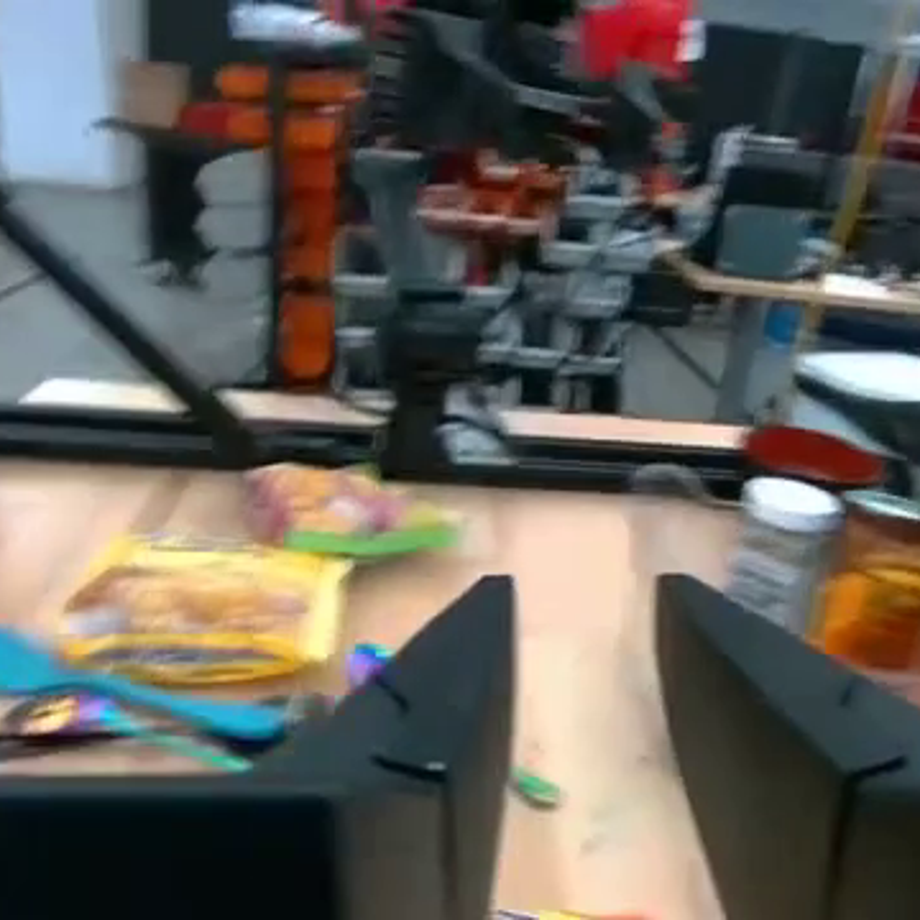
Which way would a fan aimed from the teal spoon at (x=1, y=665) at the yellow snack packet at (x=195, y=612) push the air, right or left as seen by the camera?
Right

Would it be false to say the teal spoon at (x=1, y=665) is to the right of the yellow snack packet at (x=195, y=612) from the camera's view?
Yes

